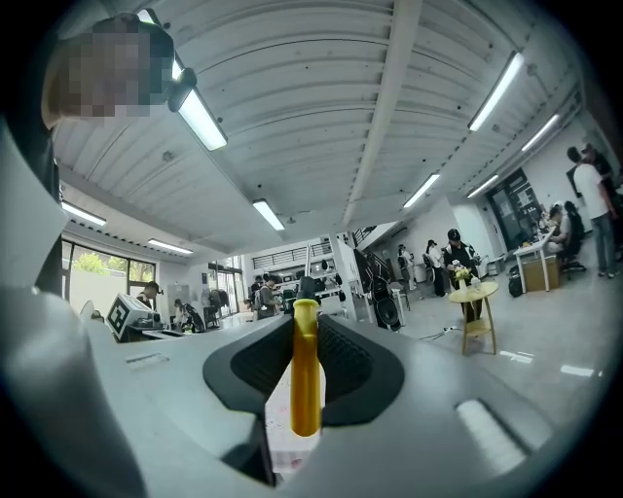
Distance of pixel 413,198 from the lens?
2.55 meters.
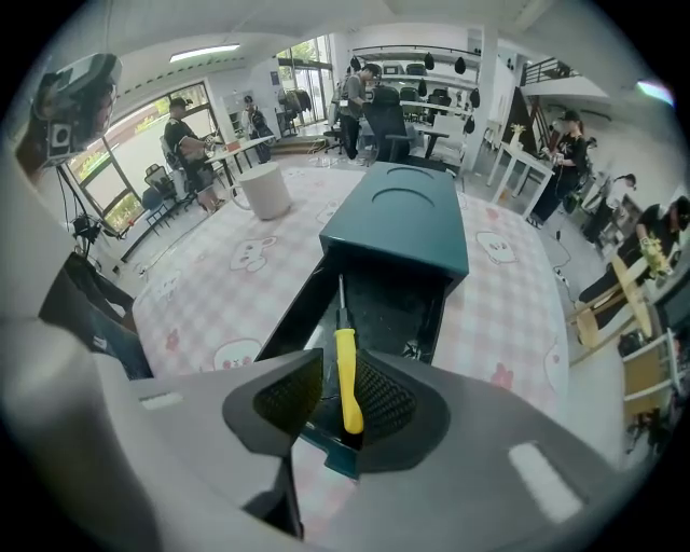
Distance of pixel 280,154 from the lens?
3.55 meters.
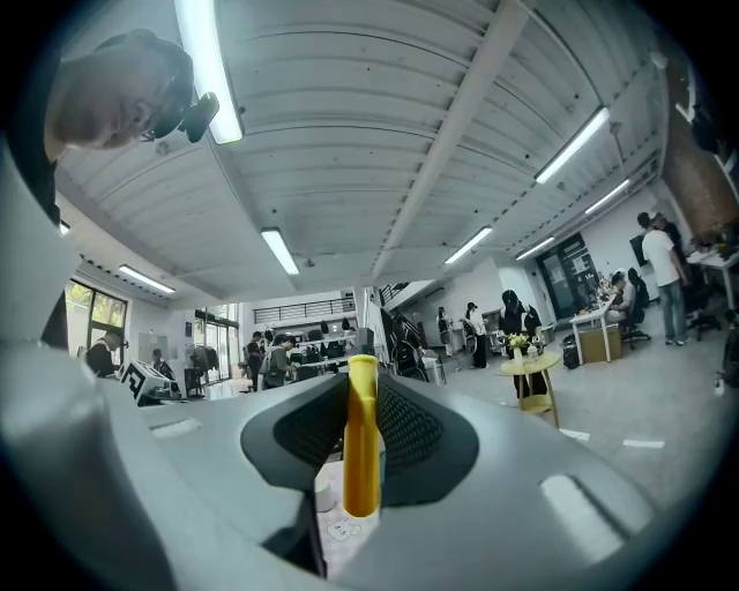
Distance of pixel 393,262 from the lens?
3.82 meters.
